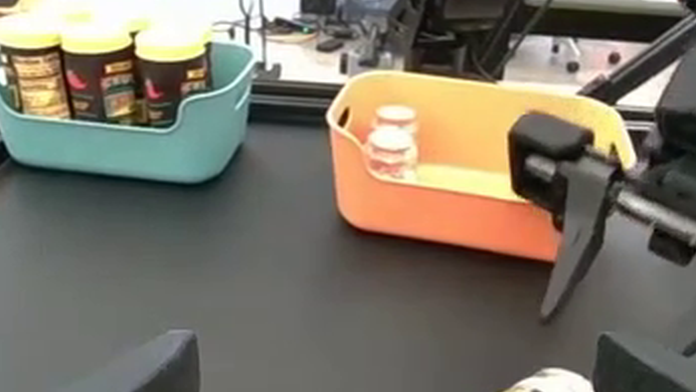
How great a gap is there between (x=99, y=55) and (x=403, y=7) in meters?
0.281

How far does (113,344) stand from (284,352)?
9.6 centimetres

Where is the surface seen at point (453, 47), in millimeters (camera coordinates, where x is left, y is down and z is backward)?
(-101, -142, -645)

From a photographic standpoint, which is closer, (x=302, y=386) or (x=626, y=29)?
(x=302, y=386)

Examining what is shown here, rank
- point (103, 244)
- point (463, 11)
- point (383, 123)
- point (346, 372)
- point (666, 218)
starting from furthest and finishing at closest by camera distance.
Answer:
point (463, 11), point (383, 123), point (103, 244), point (346, 372), point (666, 218)

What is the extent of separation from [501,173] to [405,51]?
0.165 meters

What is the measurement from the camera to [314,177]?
55.2 centimetres

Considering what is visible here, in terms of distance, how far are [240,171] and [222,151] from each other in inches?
1.30

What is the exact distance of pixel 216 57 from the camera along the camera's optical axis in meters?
0.571

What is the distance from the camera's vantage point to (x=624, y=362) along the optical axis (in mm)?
93

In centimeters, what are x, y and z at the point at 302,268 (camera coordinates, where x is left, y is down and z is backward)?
(3.1, 4.9, -43.6)

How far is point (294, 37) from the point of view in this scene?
11.736ft

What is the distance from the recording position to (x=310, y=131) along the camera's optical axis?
2.097 ft

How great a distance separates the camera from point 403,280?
43.2 cm

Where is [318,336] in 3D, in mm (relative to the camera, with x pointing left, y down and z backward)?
(17, 82, -376)

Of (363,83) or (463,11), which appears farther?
(463,11)

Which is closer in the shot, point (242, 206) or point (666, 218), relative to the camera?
point (666, 218)

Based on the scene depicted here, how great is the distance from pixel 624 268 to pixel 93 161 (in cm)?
40.8

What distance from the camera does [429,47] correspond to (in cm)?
64.3

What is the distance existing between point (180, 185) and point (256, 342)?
0.660 feet

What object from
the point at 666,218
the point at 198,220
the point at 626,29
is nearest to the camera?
the point at 666,218

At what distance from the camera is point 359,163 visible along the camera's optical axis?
1.460 ft

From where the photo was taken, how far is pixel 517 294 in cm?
42.7
